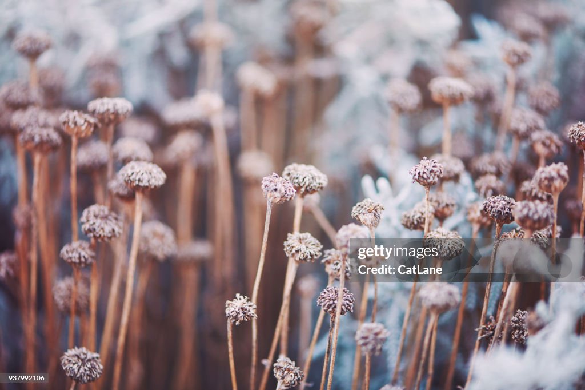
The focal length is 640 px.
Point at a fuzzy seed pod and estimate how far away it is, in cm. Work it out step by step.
Position in the image: (143, 175)
Endpoints: (119, 172), (166, 178)
Apparent span = √((166 − 119)² + (178 − 172)²) = 47 px
Actual span ≈ 1.5 cm
Distance from the camera = focal length × actual span / apparent span = 640 × 1.5 / 47 = 20.4 cm
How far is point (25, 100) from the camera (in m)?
0.25
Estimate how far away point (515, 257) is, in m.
0.18
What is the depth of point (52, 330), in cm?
24.8
